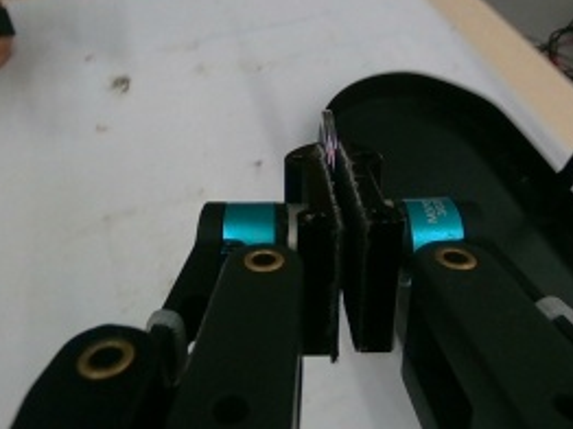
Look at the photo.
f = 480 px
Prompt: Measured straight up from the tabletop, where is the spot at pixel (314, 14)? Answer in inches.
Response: 0.0 inches.

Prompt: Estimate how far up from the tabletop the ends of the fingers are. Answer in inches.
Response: 7.8 inches.

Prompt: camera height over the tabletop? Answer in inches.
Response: 11.4 inches.

